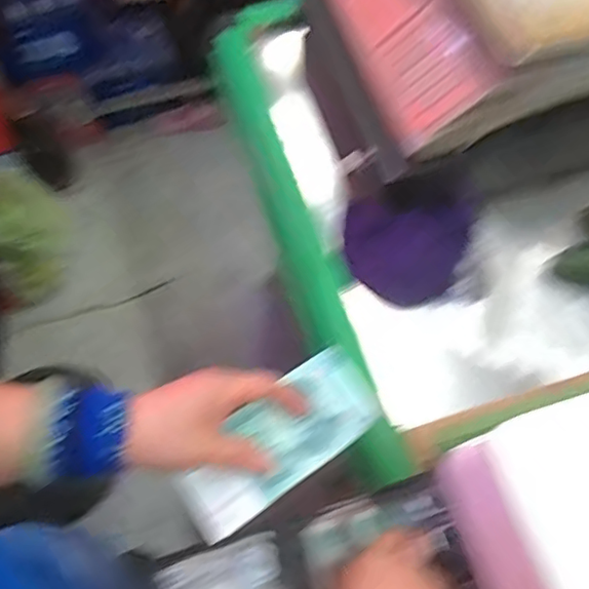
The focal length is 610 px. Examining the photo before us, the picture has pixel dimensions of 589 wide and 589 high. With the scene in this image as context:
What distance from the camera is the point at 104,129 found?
1767 millimetres

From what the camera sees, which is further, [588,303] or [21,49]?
[21,49]

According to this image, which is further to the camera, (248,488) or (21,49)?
(21,49)

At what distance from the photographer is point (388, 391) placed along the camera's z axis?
829 mm

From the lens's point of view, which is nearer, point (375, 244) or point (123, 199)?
point (375, 244)

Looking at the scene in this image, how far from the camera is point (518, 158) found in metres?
0.700

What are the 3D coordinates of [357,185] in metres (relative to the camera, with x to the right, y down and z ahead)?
(0.075, -0.129, 0.719)

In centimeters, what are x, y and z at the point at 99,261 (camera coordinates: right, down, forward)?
(-55.2, -9.4, 171.7)

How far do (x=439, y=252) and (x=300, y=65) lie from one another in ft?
1.306

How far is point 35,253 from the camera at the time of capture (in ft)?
4.807

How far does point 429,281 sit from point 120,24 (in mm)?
1366

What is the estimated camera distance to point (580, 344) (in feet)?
2.342

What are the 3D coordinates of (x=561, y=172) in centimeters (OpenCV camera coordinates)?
(32.9, -15.0, 74.9)

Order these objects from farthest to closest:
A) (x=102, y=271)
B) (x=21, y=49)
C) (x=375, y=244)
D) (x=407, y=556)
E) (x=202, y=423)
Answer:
(x=102, y=271), (x=21, y=49), (x=375, y=244), (x=407, y=556), (x=202, y=423)

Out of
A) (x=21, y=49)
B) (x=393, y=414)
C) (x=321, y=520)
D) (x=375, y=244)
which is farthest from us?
(x=21, y=49)

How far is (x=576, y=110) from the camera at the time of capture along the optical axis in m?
0.658

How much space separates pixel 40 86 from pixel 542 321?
4.729 ft

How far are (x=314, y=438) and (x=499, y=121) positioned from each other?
37.8cm

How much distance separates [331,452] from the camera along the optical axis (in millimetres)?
451

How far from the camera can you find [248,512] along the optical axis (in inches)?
16.85

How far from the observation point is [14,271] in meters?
1.467

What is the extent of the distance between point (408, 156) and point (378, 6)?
18.8 centimetres

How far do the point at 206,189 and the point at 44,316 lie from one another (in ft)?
1.899
